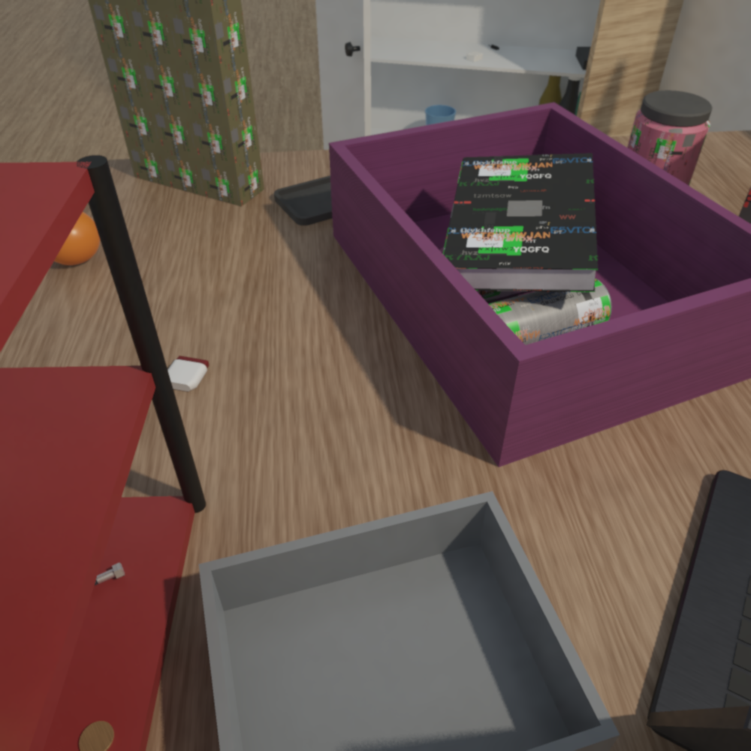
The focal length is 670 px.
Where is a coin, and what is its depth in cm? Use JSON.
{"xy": [97, 737], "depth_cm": 39.7}
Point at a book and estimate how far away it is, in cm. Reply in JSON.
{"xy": [525, 223], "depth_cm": 65.3}
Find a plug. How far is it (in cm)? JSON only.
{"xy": [187, 372], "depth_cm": 63.3}
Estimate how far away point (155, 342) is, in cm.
41.6
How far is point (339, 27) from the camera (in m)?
1.463
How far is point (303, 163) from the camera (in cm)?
98.1
